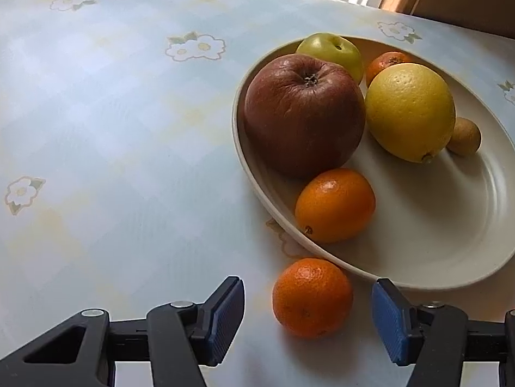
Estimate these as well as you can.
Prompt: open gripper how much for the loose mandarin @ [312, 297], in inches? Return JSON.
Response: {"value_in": 1.4}

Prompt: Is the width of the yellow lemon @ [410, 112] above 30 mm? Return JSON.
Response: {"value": true}

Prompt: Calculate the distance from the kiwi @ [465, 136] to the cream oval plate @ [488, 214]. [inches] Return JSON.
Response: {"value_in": 2.2}

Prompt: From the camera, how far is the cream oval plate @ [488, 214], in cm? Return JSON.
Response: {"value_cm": 25.1}

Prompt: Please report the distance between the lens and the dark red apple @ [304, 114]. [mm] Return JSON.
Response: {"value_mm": 192}

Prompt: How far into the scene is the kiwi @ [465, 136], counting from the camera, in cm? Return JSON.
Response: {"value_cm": 26.6}

